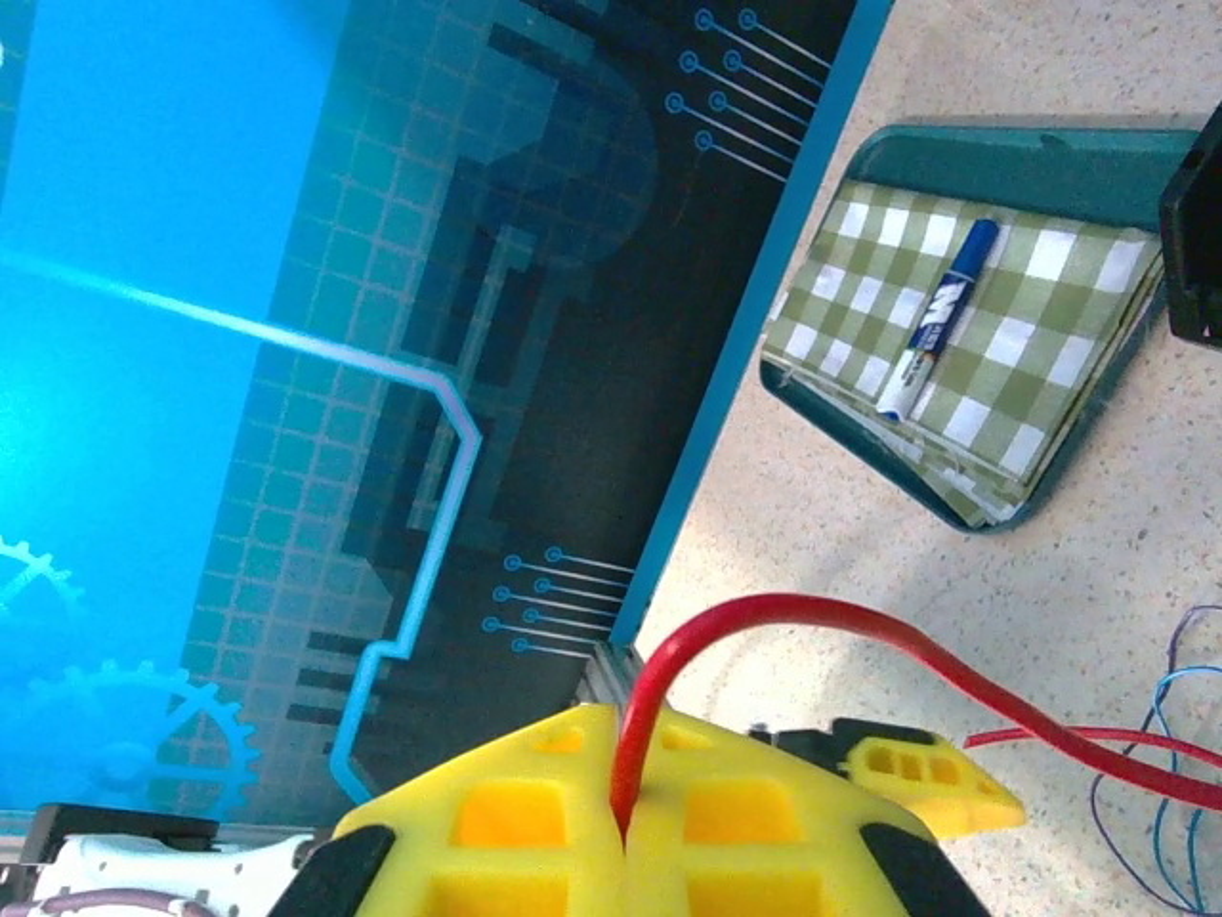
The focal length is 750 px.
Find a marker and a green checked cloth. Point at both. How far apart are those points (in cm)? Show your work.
Marker: at (951, 295), depth ≈ 44.8 cm
Green checked cloth: at (1066, 285), depth ≈ 39.2 cm
Offset across the image ≈ 3.7 cm
Depth offset = 44.8 − 39.2 = 5.6 cm
Straight-line distance = √(offset across the image² + depth offset²) = √(3.7² + 5.6²) = 6.7 cm
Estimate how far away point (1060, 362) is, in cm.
38.5
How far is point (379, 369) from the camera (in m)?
0.663
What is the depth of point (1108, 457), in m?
0.359
